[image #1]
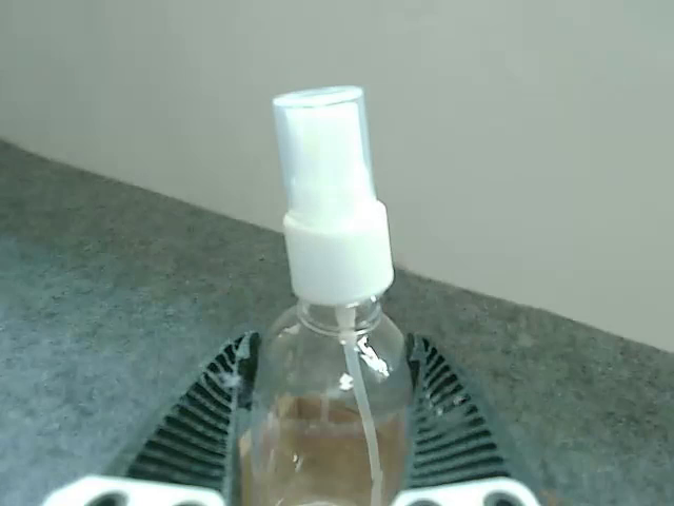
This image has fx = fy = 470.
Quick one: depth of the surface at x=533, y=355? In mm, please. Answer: ~280 millimetres
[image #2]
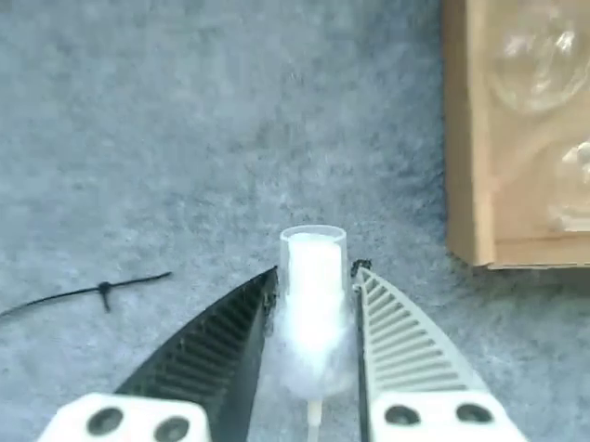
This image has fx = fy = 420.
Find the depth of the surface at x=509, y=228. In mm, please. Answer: ~174 millimetres
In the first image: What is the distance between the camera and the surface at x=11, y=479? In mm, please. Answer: ~199 millimetres
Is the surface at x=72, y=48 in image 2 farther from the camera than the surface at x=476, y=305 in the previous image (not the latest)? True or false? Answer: false
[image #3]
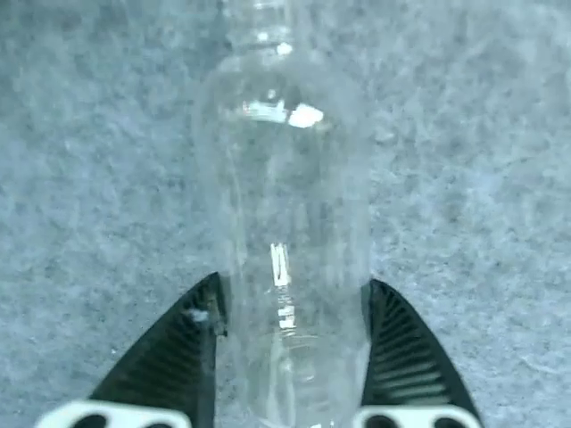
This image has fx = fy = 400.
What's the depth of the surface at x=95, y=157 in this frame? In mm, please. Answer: ~121 millimetres
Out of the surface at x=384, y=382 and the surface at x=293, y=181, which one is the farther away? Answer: the surface at x=293, y=181
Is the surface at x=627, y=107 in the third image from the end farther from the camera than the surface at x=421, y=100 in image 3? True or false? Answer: true
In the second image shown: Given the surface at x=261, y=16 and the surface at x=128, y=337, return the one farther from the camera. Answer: the surface at x=128, y=337
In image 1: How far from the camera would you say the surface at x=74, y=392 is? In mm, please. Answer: ~240 millimetres
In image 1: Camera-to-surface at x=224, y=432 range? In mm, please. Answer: ~91 millimetres
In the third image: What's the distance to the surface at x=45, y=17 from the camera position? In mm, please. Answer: ~106 millimetres
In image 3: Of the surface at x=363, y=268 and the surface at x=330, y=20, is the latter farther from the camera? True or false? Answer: false
